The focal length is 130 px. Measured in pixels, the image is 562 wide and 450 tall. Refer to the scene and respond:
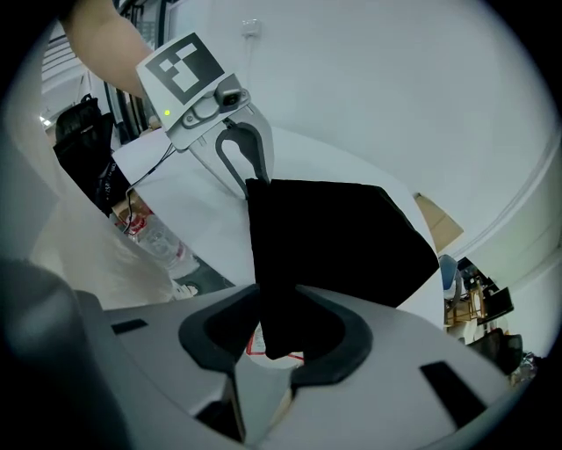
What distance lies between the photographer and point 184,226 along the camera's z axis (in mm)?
172

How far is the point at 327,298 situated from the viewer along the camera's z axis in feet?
0.26

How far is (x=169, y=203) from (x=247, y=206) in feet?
0.47

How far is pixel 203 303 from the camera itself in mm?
67

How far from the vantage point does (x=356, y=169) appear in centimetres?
38.2

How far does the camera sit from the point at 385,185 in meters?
0.35

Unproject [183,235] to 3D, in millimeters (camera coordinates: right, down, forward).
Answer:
(-131, 20, 163)

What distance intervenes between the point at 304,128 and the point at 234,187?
2.034 feet

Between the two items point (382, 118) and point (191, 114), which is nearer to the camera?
point (191, 114)

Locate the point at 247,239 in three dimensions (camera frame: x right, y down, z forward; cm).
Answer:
(-4.1, 2.4, 17.4)

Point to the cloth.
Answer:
[342, 236]

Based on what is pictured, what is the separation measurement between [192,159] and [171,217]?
7.70 inches

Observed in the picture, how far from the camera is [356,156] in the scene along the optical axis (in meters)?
0.48

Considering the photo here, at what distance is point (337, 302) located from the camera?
0.233ft

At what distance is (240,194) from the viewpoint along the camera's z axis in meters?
0.17

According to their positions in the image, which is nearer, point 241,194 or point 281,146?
point 241,194

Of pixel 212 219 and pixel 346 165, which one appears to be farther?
pixel 346 165

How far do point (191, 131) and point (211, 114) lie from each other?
0.03 metres

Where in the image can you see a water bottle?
(162, 246)
